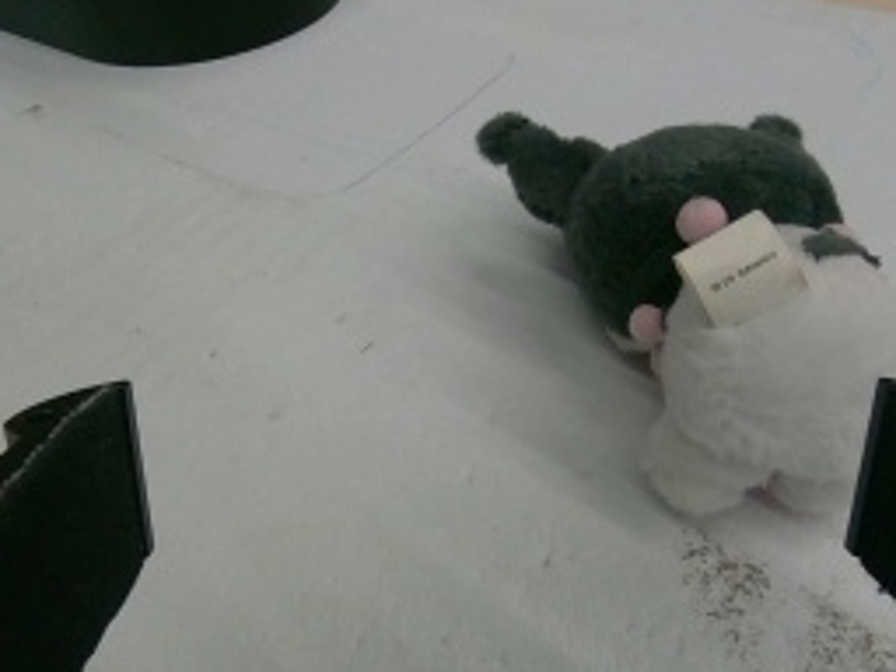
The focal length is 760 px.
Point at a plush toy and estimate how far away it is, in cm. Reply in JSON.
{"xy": [726, 292], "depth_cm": 13.7}
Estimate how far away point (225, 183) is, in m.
0.275
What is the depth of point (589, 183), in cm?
18.5
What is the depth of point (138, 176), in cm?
28.4
